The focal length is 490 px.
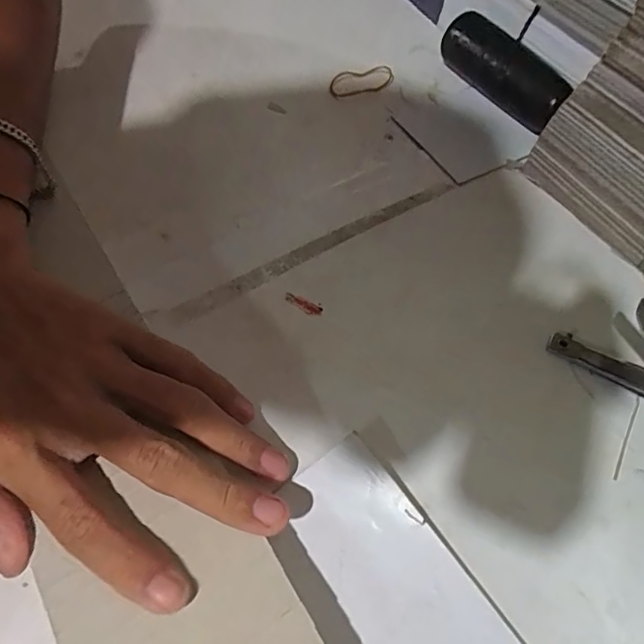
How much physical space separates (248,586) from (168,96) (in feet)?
1.02

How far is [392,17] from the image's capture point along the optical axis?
394 mm

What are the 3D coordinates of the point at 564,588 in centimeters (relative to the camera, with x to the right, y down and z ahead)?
(10.1, 11.1, 20.5)

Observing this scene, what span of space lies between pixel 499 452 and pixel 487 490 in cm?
2.1

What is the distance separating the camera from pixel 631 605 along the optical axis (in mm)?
205

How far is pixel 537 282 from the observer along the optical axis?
0.912 feet

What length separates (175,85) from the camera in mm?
347

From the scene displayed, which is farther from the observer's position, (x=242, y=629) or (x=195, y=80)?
(x=195, y=80)

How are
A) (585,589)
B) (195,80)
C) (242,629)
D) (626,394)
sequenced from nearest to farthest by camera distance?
(242,629)
(585,589)
(626,394)
(195,80)

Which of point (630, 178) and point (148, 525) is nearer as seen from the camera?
point (148, 525)

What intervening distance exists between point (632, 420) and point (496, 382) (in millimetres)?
65

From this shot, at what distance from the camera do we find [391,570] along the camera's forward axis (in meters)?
0.20

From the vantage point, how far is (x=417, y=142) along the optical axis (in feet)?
1.08

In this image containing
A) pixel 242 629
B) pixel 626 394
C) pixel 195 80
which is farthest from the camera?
pixel 195 80

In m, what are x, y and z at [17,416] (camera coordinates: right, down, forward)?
(-0.114, 0.035, 0.184)

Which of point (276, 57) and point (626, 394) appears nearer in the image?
point (626, 394)

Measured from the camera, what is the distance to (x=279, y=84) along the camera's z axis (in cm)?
35.7

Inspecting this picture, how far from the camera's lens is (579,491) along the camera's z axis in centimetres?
22.5

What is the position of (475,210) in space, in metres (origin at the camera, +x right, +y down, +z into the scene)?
(0.095, -0.069, 0.304)

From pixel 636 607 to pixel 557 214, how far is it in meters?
0.21

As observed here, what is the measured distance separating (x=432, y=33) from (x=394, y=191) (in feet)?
0.53

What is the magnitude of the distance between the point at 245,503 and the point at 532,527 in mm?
128

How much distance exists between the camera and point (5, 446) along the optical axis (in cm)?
18.1
